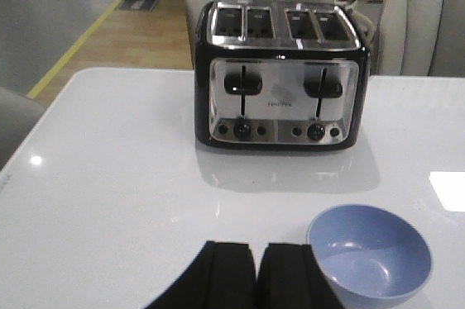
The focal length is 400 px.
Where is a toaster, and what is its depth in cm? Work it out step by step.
Pixel: (280, 65)
Edges: (196, 73), (368, 76)
Size in pixels = √((368 - 196)² + (76 - 73)²) = 172 px
Real size ≈ 24.8 cm
Depth = focal length · real size / size in pixels = 400 · 24.8 / 172 = 57.7 cm
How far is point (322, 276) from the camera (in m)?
0.10
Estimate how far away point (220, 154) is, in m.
0.66
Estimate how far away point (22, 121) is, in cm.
70.2
